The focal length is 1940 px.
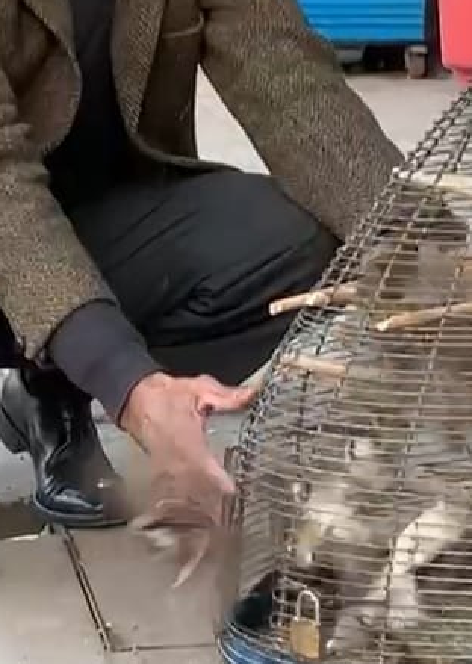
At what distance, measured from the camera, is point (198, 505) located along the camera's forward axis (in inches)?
93.9

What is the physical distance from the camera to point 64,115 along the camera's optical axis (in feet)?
8.63

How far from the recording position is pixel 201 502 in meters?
2.28

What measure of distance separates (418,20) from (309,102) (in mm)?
6206

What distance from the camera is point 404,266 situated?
226 cm

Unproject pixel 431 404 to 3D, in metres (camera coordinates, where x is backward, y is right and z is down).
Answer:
(-2.17, 0.22, 0.08)

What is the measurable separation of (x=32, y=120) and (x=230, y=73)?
0.32m

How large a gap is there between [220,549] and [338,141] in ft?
1.98

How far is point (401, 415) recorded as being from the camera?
2.19m

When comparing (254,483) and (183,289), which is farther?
(183,289)

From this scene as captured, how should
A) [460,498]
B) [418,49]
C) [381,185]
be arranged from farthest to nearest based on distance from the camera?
[418,49] > [381,185] > [460,498]

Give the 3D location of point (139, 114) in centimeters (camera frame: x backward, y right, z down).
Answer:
(-278, -14, -31)

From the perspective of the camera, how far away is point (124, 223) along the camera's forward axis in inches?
110

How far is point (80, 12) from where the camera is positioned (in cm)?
267

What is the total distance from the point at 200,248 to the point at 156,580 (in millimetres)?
472

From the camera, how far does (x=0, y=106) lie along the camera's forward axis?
247cm

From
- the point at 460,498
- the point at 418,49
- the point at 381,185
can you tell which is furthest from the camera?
the point at 418,49

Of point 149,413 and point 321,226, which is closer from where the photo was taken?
point 149,413

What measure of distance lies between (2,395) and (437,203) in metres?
1.23

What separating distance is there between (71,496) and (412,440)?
0.95 meters

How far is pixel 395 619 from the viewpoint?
7.12 ft

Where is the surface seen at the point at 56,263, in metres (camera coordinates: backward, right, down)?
(-2.34, -0.22, -0.08)

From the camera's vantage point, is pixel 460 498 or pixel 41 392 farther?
pixel 41 392
